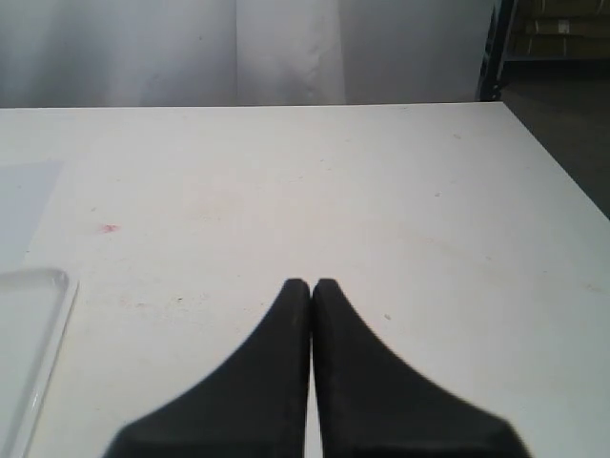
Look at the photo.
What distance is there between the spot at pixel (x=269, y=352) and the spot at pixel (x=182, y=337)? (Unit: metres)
0.284
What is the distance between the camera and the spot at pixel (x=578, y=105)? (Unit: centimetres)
238.1
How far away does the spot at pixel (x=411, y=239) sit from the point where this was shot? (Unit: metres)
0.447
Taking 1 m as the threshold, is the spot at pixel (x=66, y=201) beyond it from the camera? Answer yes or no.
No
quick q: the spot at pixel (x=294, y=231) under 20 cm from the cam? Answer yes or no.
No
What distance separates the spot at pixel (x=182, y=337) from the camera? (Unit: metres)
0.348
